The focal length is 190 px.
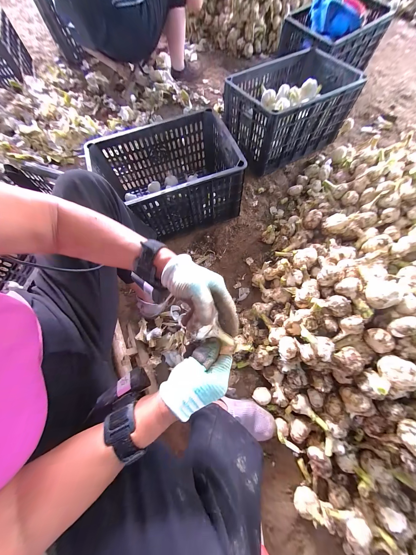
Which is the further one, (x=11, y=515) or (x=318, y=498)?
(x=318, y=498)

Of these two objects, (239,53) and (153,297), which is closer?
(153,297)

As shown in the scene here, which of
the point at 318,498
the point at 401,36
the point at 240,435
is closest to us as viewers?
the point at 240,435

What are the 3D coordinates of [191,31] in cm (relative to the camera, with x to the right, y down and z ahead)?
(-9.1, -137.4, 104.8)

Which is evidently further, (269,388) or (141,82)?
(141,82)

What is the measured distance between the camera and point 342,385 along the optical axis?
45.0 cm

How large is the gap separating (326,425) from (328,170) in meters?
0.836

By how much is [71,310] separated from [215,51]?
5.643ft

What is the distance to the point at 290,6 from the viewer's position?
1.025m

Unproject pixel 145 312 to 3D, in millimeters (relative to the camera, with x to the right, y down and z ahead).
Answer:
(-201, 114, 606)

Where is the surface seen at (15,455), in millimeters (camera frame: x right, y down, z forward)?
(-200, 185, 195)

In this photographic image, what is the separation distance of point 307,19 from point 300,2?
0.415m

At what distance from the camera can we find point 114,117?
36.94 inches

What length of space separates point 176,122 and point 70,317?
659 millimetres

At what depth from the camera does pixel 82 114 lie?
3.114ft

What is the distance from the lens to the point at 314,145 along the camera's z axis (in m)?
0.835

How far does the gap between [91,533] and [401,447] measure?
1.840 feet

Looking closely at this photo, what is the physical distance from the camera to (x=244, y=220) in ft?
2.438

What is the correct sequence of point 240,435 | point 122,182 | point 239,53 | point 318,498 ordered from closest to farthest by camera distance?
1. point 240,435
2. point 318,498
3. point 122,182
4. point 239,53

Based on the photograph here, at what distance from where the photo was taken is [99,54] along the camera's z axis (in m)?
0.775

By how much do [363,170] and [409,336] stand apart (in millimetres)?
565

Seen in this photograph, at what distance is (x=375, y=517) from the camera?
0.440m

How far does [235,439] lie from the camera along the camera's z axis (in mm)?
400
